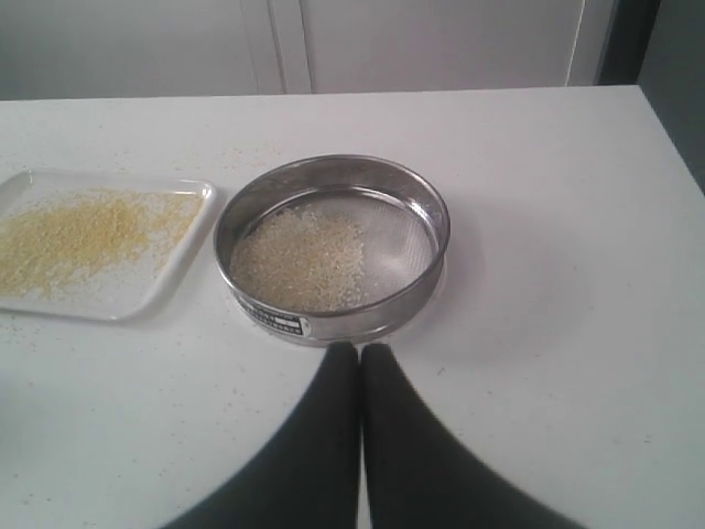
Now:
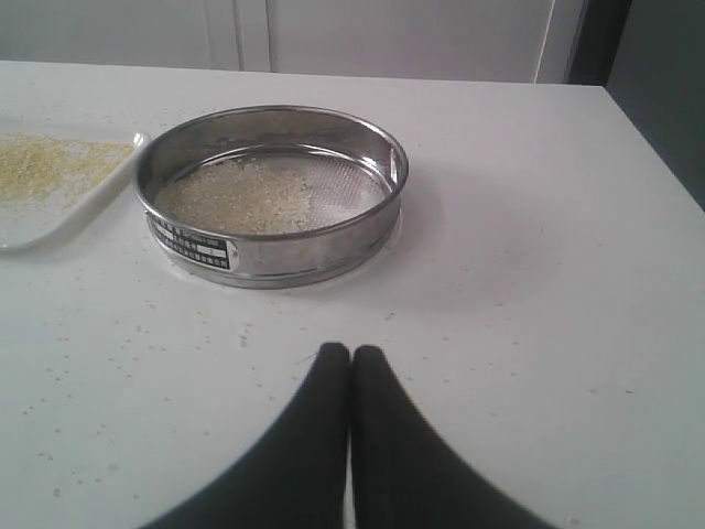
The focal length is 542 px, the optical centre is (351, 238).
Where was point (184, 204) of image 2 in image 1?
[255, 263]
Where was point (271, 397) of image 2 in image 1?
hidden
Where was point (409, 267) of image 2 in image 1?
[455, 318]
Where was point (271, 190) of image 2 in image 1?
[328, 240]
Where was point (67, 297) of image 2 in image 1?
[174, 362]
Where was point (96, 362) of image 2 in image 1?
[207, 425]
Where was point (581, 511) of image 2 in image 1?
out of view
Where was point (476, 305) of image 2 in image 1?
[516, 357]
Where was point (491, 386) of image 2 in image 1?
[530, 439]
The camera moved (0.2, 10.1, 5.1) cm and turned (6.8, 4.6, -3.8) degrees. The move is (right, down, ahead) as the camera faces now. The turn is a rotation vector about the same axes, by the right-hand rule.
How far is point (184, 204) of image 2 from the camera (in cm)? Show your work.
Same point in image 1: (255, 263)
Lens distortion: small
Without the rotation = (255, 263) rotated by (-6.8, -4.6, 3.8) degrees = (204, 321)
Shift in y = 321 - 204 = 117 px
Pixels from centre = 321 - 238 = 83 px
Depth = (focal length * move down - pixels from centre * move ahead) / shift = (542 * 10.1 - 83 * 5.1) / 117 = (5474.2 - 423.3) / 117 = 5050.9 / 117 = 43.2 cm
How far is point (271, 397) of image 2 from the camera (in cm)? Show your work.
Same point in image 1: hidden, so can't triangulate
Depth ≈ 29.5 cm
